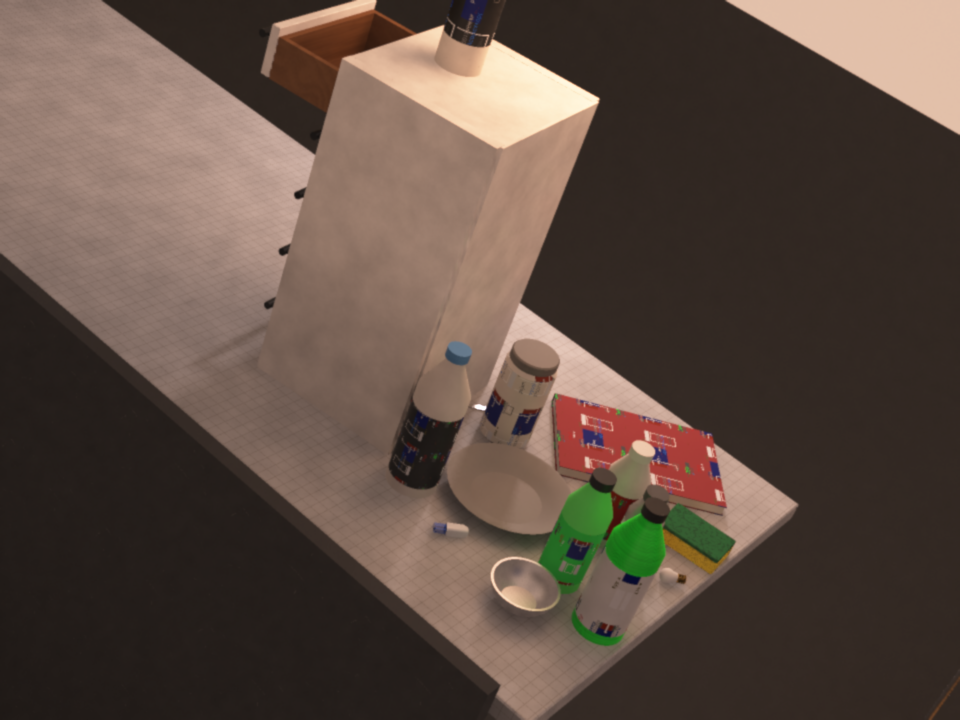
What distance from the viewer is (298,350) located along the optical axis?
6.194ft

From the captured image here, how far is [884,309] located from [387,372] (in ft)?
9.951

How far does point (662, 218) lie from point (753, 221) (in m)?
0.371

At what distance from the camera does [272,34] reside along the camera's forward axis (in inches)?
69.24

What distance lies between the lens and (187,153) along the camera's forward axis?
7.632 feet

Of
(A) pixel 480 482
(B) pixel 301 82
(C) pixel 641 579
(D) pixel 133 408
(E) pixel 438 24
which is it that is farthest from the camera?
(E) pixel 438 24

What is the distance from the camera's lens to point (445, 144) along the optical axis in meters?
1.655

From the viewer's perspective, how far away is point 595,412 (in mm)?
2068

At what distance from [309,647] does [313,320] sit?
50.9 cm

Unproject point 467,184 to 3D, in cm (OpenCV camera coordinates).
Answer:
(-1.4, -20.0, 165.9)

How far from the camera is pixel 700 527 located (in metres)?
1.910

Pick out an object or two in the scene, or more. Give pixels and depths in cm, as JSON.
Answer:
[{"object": "bowl", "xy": [524, 587], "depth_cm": 174.6}, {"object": "book", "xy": [612, 438], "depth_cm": 203.0}]

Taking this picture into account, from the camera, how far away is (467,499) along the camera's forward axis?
1.835 m

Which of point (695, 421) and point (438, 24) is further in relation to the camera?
point (438, 24)

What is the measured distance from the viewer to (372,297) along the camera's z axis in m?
1.792

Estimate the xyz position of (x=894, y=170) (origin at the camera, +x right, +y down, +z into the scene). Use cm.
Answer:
(156.1, -71.4, 548.0)

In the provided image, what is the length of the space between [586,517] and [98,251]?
31.99 inches

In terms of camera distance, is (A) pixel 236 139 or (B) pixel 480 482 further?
(A) pixel 236 139
